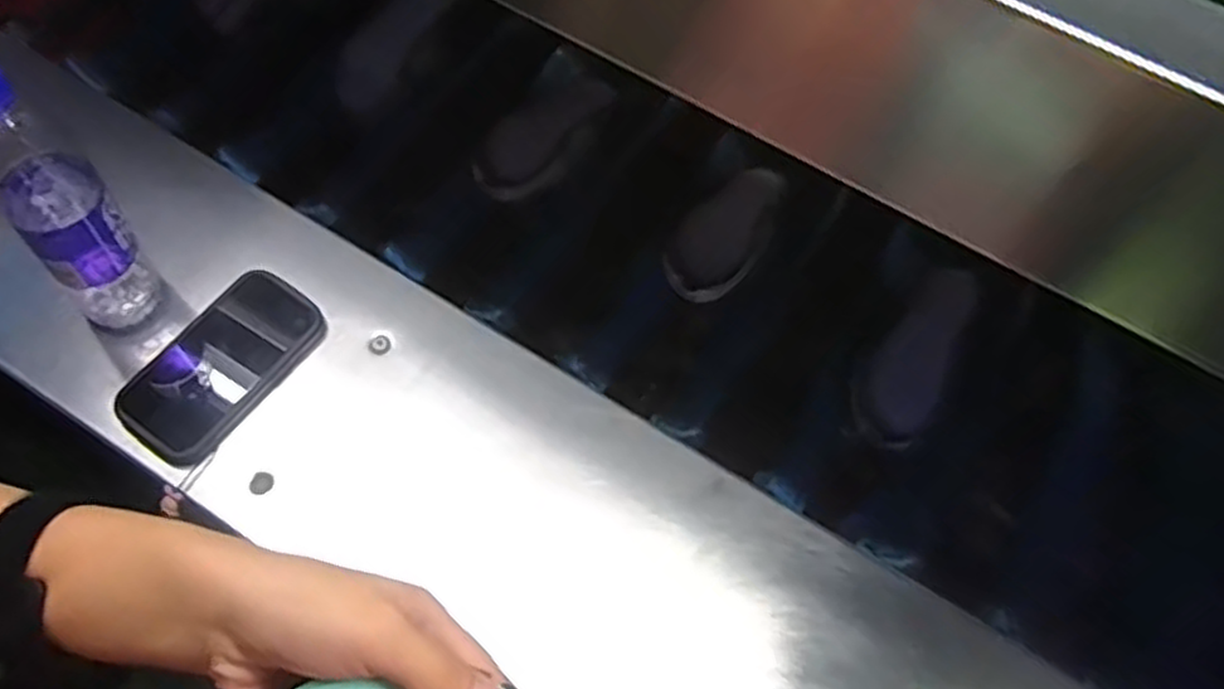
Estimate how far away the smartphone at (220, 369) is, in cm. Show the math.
Edges: (297, 289), (144, 445)
Physical size across the line of sight ~ 16.7 cm
Size in pixels = sqrt((297 - 144)**2 + (445 - 289)**2) = 219 px
Focal length ~ 820 px
Distance from the camera = focal length * physical size / size in pixels = 820 * 16.7 / 219 = 62.5 cm
